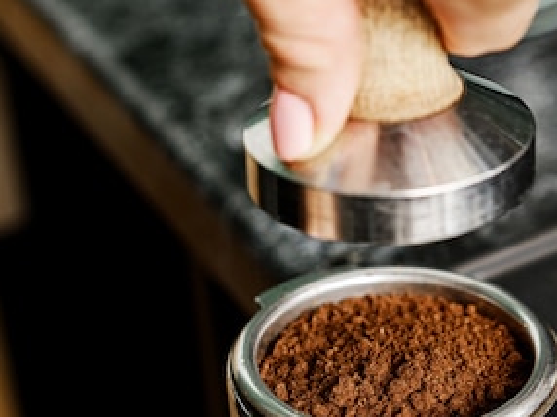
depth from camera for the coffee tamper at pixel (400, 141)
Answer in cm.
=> Estimated at 46.5 cm.
